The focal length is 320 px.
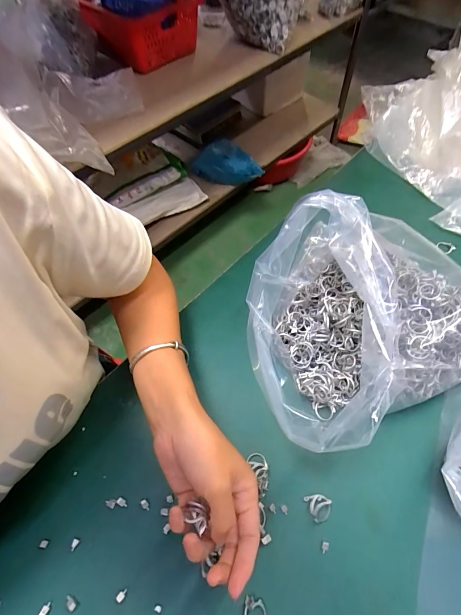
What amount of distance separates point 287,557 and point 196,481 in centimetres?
14.2

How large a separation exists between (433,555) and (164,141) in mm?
1651

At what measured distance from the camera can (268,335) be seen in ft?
1.136

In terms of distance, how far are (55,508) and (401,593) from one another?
0.329 metres

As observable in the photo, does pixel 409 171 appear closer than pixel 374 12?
Yes

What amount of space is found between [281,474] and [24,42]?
129.4cm

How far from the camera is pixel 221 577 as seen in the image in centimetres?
22.6

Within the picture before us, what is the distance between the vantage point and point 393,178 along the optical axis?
0.550m

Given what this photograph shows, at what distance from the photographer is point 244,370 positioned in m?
0.383

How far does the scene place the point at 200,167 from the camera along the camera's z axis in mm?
1305

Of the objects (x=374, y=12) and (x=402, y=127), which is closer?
(x=402, y=127)

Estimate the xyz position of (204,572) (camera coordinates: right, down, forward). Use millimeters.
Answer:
(-23, 232, 278)

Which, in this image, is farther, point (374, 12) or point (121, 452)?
point (374, 12)

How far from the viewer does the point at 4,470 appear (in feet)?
0.721

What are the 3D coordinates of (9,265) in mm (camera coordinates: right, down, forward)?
(-137, -26, 198)

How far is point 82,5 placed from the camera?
39.22 inches

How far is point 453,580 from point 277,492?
170 mm

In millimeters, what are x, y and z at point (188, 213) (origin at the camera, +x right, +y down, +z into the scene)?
(-167, -371, 1255)

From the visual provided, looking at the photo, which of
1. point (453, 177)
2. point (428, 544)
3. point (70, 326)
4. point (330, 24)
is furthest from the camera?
point (330, 24)

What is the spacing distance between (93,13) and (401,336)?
51.58 inches

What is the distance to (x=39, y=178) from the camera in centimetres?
19.2

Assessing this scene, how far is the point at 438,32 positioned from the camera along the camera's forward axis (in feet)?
5.503

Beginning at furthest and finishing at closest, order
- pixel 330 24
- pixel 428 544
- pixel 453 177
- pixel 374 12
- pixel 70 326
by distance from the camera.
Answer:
pixel 374 12, pixel 330 24, pixel 453 177, pixel 428 544, pixel 70 326
